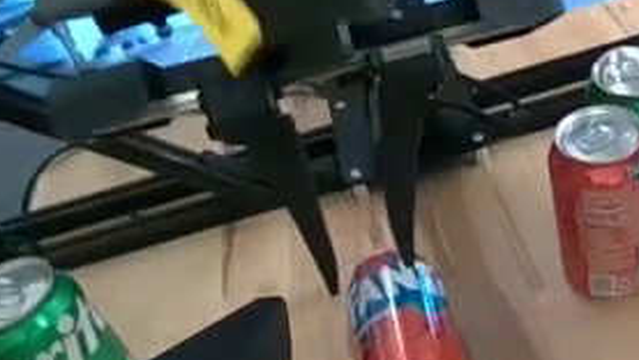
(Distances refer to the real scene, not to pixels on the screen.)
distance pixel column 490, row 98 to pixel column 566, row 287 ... 22.2 centimeters
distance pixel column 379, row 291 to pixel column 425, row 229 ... 17.0 centimeters
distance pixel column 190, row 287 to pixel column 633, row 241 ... 34.6 centimeters
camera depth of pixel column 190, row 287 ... 61.8 centimeters
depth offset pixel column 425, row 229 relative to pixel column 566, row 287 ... 8.6 centimeters
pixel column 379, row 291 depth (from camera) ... 42.3 centimeters
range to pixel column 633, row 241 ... 43.5 centimeters
